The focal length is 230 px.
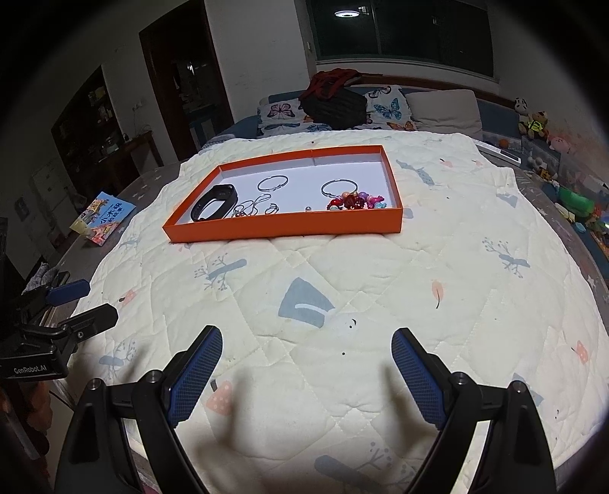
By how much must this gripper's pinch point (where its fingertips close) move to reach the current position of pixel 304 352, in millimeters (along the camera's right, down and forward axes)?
(-1, 23, 17)

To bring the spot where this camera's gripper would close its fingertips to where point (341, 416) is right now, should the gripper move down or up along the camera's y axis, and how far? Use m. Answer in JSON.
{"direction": "down", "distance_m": 0.052}

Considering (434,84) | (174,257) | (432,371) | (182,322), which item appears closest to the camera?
(432,371)

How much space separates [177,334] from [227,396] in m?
0.07

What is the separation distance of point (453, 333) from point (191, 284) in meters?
0.23

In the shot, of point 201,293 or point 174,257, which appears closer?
point 201,293

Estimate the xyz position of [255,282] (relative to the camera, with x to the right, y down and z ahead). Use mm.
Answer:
(-43, 18, 197)

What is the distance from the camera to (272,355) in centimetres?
14.8

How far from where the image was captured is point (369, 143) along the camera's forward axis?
39.5 cm

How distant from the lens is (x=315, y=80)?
4.920ft

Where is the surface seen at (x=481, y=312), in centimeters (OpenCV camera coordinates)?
(13.4, 3.8, 13.7)

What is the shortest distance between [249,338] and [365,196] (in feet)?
0.63

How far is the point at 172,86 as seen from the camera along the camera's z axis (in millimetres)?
1624

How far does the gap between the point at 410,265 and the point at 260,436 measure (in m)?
0.17

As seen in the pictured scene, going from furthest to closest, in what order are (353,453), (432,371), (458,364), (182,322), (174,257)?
1. (174,257)
2. (182,322)
3. (458,364)
4. (353,453)
5. (432,371)

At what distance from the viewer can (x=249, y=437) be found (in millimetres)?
107

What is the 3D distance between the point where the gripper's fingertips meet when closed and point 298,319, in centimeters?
3.6

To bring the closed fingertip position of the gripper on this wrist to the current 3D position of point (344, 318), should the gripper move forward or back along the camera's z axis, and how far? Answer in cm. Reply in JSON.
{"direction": "forward", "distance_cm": 3.0}

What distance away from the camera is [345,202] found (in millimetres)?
247

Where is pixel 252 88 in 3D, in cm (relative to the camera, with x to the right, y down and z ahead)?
(-46.6, -154.8, 162.8)

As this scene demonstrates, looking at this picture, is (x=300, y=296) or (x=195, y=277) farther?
(x=195, y=277)

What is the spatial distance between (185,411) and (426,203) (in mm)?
282

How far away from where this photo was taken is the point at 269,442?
4.09 inches

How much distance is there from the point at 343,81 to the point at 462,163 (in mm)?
1703

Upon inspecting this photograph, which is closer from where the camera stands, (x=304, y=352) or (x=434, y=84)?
(x=304, y=352)

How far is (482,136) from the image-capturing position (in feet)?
4.00

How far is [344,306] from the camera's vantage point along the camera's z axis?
0.546ft
